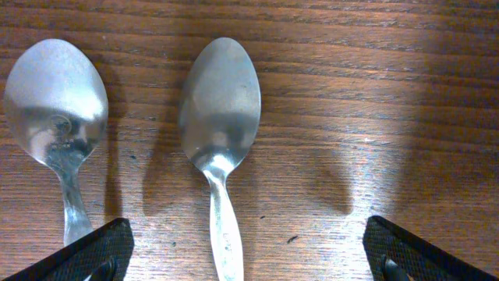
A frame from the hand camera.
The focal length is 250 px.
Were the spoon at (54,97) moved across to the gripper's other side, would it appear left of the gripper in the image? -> no
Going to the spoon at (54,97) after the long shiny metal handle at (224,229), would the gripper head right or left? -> left
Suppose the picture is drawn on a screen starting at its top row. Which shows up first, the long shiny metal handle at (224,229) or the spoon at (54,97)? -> the spoon
